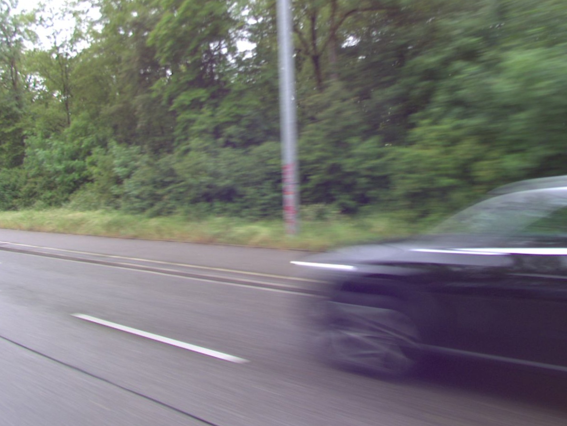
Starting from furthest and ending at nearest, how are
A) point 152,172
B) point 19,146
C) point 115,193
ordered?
point 19,146 > point 115,193 > point 152,172

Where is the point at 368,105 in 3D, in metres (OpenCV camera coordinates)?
(2.57, -3.18, 14.57)

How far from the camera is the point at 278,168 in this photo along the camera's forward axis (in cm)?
1474

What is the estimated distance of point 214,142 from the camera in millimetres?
17300

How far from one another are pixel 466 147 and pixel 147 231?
9928 mm

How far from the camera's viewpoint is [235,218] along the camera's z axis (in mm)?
15069

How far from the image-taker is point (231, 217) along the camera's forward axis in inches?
607

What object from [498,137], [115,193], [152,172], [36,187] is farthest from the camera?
[36,187]

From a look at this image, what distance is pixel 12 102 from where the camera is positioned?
35157 millimetres

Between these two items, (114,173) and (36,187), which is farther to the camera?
(36,187)

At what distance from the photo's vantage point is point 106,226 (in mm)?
16989

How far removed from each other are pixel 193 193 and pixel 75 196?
13091mm

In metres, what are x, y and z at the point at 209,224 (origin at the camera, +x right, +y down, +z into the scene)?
(-2.46, 0.36, 15.36)

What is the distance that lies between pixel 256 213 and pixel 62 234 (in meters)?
9.53

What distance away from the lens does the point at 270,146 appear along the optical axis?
614 inches

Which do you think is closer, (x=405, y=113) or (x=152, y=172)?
(x=405, y=113)

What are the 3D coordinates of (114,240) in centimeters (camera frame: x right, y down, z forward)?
(-573, 92, 1553)

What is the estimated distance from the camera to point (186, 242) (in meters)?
13.9

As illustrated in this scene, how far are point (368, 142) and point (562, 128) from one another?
5.30m

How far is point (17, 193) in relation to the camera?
28941 mm

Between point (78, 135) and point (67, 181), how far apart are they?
294cm

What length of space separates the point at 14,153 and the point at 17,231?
48.1 ft

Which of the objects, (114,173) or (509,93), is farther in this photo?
(114,173)
